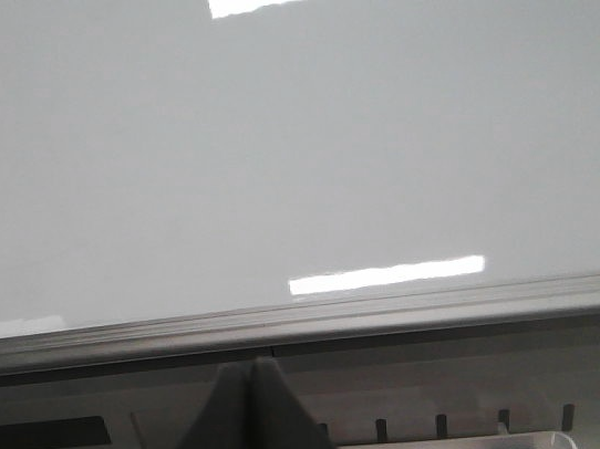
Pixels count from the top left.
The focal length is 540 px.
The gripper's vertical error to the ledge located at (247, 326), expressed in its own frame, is 7.0 centimetres down.
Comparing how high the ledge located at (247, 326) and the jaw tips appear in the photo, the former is higher.
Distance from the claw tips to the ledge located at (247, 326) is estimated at 17.8 centimetres.
